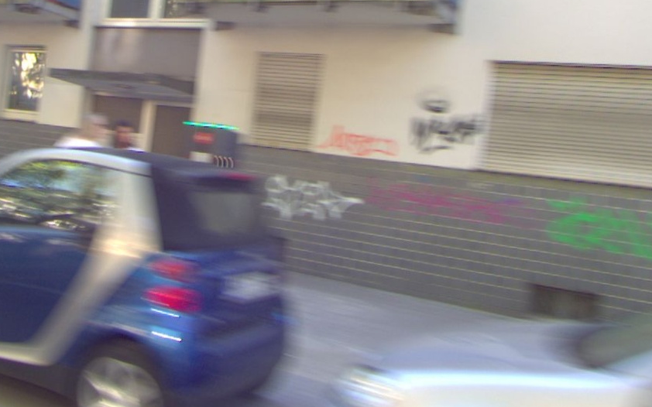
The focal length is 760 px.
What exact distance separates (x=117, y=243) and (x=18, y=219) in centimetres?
107

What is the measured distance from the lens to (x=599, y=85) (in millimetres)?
9888

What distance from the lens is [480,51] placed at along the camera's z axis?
10.3 m

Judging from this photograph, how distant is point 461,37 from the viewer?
34.1 feet

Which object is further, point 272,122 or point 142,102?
point 142,102

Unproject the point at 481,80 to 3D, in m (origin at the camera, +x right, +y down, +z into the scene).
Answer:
(1.95, -1.53, 10.28)

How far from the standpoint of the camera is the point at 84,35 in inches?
503

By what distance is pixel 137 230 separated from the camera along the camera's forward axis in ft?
13.2

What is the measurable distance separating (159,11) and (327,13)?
3698 mm

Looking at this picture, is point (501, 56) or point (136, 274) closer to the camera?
point (136, 274)

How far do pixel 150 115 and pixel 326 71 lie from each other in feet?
10.7

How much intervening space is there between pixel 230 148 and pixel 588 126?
4.93 m

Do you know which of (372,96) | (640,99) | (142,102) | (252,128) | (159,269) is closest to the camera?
(159,269)

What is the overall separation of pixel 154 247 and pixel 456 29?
24.0 feet

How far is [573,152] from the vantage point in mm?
9981

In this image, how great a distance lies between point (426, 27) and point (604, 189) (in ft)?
9.69

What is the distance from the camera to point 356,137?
1091 centimetres

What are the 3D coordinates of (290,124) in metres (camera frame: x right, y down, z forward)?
(-0.54, -1.12, 11.36)

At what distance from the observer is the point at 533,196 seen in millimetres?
9991

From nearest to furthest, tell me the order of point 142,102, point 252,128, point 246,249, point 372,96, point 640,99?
point 246,249
point 640,99
point 372,96
point 252,128
point 142,102

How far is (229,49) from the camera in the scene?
38.3ft

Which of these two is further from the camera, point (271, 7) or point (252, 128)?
point (252, 128)

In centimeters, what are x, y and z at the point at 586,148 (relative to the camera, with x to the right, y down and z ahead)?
(307, -65, 990)
